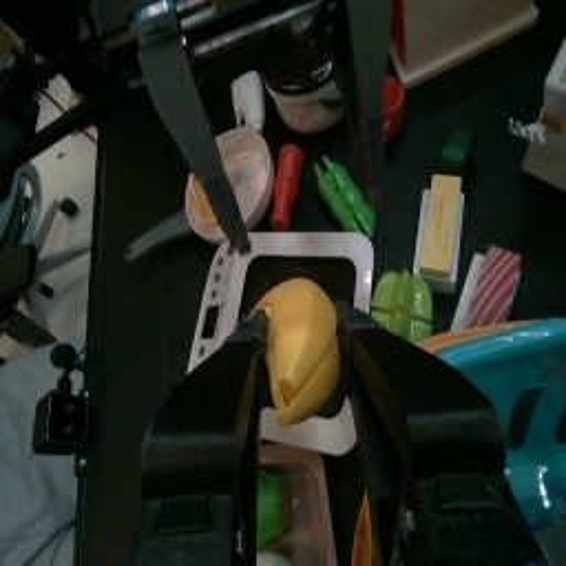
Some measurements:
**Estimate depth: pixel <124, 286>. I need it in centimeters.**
42.3

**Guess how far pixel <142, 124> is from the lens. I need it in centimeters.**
52.5

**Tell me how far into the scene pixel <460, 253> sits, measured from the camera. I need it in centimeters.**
30.4

